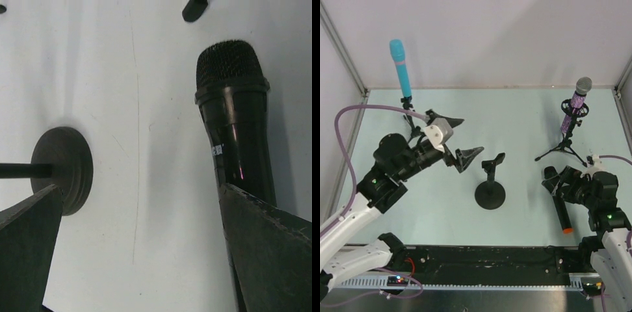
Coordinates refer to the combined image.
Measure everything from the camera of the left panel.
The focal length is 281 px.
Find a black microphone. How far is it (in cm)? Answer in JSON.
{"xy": [236, 136], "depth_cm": 17.7}
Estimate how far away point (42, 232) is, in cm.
11.7
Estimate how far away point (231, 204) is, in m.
0.131
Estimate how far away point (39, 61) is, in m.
0.399
